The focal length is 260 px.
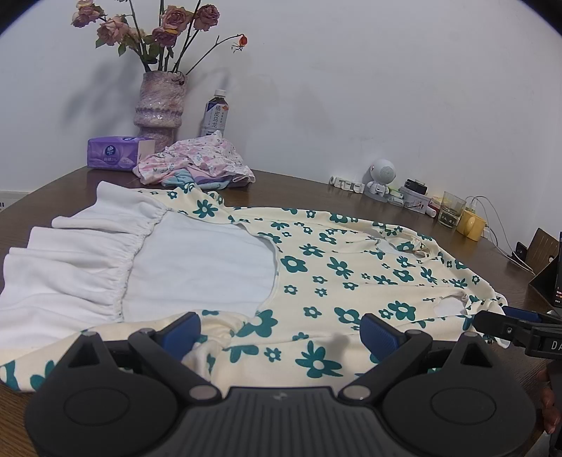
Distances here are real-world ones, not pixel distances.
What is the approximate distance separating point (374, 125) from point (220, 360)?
2.736 ft

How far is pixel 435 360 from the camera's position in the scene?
0.079 metres

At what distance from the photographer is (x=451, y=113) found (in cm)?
73.2

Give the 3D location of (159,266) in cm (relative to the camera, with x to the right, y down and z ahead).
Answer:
(-10.7, 1.1, 21.2)

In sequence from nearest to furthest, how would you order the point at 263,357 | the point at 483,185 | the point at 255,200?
the point at 263,357 < the point at 255,200 < the point at 483,185

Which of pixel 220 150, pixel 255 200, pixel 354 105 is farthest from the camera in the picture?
pixel 354 105

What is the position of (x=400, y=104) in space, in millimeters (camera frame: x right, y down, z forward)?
(401, -503, 706)

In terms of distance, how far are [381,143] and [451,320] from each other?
747 millimetres

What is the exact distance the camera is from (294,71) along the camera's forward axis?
0.628 metres

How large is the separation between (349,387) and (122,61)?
35.76 inches

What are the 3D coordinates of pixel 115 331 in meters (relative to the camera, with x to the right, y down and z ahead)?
(-0.093, 0.044, 0.121)

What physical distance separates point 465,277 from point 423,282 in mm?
93

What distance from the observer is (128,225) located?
0.252 m

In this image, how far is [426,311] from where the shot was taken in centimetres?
23.6

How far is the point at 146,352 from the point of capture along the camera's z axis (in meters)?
0.074

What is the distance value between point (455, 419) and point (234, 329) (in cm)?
14.2

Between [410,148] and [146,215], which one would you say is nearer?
[146,215]

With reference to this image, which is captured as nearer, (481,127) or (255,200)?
(255,200)

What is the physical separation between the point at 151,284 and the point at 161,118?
534mm

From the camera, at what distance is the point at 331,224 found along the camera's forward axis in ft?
1.316

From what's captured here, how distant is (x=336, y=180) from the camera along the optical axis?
2.556 feet

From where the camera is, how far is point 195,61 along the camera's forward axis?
1.860 ft
